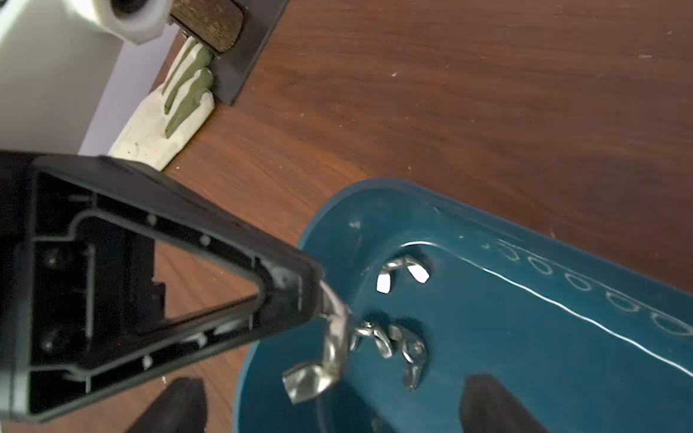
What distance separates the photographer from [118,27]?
11.5 centimetres

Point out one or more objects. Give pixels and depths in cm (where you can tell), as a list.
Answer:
- loose nuts (396, 338): 24.3 cm
- storage box (651, 401): 18.2 cm
- wing nut (339, 343)

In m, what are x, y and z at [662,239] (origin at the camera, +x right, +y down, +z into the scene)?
(0.143, 0.008, 0.196)

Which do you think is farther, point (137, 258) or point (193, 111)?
point (193, 111)

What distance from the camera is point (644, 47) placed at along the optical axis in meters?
0.219

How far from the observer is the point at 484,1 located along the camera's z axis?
11.02 inches

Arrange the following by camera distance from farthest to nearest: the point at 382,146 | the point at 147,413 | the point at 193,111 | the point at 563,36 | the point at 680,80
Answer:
the point at 193,111 > the point at 382,146 > the point at 563,36 > the point at 680,80 > the point at 147,413

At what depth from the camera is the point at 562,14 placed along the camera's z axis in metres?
0.247

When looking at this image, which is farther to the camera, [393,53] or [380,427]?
[393,53]

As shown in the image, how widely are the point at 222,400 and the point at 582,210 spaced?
274mm

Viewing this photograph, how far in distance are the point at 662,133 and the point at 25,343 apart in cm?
26.7

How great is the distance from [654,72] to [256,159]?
0.292 metres

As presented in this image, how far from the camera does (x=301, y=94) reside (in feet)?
1.186

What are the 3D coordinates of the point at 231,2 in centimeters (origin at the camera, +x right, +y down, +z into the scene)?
(-13.1, -22.9, 42.7)

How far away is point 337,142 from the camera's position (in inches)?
12.60

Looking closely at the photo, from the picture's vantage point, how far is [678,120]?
0.666ft

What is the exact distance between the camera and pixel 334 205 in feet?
0.720

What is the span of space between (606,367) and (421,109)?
0.173 meters
